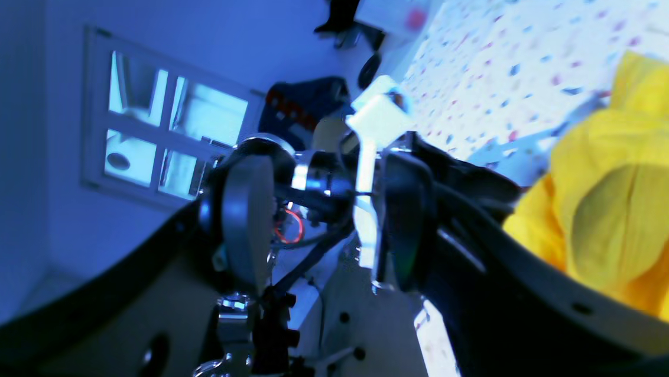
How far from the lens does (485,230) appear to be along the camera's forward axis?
74 millimetres

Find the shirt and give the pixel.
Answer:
(624, 206)

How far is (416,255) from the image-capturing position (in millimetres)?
85

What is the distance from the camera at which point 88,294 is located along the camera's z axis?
57 mm

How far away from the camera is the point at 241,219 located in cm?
8.2
